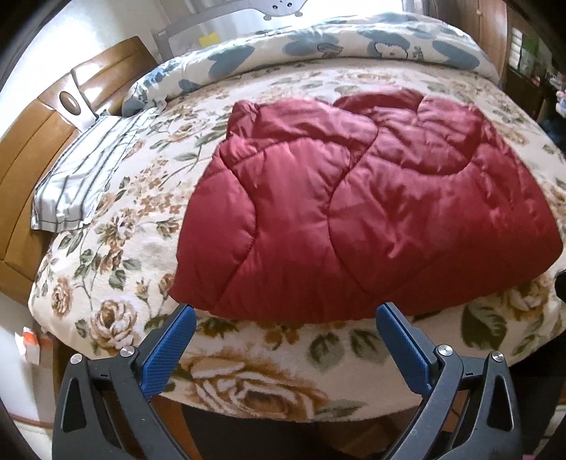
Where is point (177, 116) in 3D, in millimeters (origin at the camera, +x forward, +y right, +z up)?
(684, -407, 454)

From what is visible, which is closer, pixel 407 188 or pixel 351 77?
pixel 407 188

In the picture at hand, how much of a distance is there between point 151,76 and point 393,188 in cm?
133.7

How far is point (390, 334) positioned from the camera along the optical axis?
0.302 ft

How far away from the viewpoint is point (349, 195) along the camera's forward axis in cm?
18.6

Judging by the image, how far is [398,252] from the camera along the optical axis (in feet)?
0.520

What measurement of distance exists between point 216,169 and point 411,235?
0.216 m

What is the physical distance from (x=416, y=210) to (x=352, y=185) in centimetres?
6.2

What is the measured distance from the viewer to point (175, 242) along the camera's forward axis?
0.342 metres

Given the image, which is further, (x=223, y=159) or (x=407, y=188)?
(x=223, y=159)

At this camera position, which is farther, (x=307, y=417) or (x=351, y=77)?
(x=351, y=77)

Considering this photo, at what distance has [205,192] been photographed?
23.0cm

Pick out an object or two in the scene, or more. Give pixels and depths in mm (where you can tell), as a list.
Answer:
- wooden headboard (39,142)
- dark red quilted jacket (354,219): 175 mm
- floral blanket (117,255): 364 mm
- grey-striped white pillow (81,180)

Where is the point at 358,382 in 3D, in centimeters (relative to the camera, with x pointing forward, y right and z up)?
(18.8, 7.8, -15.5)

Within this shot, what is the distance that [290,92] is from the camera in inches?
22.79

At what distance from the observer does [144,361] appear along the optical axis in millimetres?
61

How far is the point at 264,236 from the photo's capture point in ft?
0.626

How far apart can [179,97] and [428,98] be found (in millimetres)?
1059
